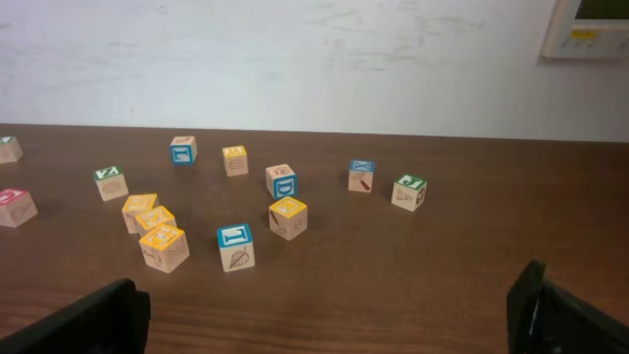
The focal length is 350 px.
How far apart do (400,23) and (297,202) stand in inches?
13.47

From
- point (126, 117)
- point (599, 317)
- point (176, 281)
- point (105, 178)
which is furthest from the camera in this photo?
point (126, 117)

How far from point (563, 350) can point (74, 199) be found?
50.5cm

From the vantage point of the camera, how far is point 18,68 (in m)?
0.592

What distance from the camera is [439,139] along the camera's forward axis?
0.614 metres

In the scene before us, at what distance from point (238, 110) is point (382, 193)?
307mm

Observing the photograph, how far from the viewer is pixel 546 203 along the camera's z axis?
1.459 ft

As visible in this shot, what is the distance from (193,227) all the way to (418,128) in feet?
1.381

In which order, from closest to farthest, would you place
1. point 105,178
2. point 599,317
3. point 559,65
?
point 599,317 → point 105,178 → point 559,65

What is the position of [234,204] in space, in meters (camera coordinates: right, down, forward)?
(-0.098, 0.034, 0.430)

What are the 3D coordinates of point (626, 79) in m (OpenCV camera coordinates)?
(0.502, -0.158, 0.562)

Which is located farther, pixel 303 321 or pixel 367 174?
pixel 367 174

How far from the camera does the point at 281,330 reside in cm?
28.0

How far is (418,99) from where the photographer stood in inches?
23.36

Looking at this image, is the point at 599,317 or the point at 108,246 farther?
the point at 108,246

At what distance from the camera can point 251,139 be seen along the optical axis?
60.1 cm

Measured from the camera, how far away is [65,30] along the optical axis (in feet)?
1.826

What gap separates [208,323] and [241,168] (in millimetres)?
246

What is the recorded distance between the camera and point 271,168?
442 mm

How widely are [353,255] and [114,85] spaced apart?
0.520 meters

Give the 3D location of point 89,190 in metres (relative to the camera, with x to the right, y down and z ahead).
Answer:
(-0.295, 0.018, 0.451)

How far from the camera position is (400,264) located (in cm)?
34.7

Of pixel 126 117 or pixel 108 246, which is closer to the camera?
pixel 108 246
